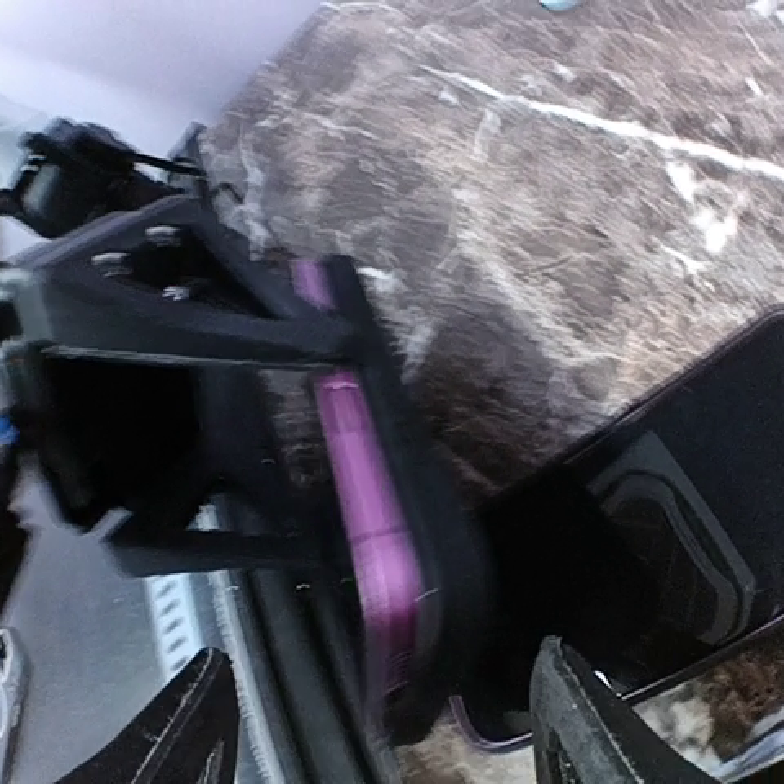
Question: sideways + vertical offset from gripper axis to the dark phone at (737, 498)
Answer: 9.0 cm to the right, then 1.0 cm up

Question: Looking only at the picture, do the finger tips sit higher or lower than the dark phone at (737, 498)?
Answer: lower

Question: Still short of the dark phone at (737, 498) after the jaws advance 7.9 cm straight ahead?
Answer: no

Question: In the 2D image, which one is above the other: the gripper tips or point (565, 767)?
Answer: the gripper tips

